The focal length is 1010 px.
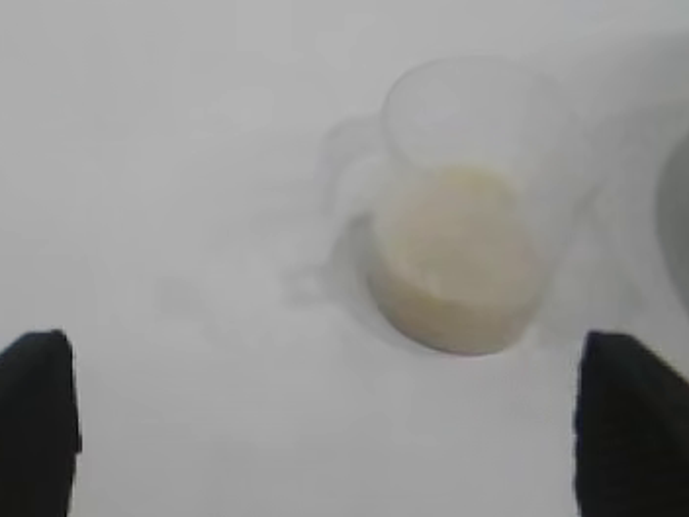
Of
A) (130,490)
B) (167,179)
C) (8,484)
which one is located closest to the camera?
(8,484)

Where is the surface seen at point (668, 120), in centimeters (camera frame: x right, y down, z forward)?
(13.9, -5.9, 43.4)

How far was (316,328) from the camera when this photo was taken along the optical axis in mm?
336

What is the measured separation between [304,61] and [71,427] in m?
0.331

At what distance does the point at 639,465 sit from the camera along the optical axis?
0.107 meters

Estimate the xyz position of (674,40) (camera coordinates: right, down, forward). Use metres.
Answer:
(0.156, -0.104, 0.476)

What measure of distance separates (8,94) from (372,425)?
0.664ft

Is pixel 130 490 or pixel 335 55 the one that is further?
pixel 335 55

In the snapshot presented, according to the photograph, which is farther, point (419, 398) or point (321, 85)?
point (321, 85)

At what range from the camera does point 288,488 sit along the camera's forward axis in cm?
29.6

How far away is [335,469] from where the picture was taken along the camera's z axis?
0.990 ft

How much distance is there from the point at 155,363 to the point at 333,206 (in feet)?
0.310

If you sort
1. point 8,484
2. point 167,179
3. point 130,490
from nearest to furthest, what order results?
1. point 8,484
2. point 130,490
3. point 167,179

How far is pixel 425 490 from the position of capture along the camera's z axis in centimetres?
30.1

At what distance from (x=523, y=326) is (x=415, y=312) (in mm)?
37

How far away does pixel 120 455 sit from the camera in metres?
0.297

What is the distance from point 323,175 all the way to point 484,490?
139 mm

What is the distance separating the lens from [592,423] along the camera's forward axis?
0.398 ft

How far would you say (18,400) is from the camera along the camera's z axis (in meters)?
0.103

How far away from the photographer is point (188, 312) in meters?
0.335

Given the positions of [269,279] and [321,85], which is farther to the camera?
[321,85]

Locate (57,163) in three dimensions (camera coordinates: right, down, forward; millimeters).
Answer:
(-107, -36, 375)

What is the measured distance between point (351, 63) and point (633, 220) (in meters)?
0.137
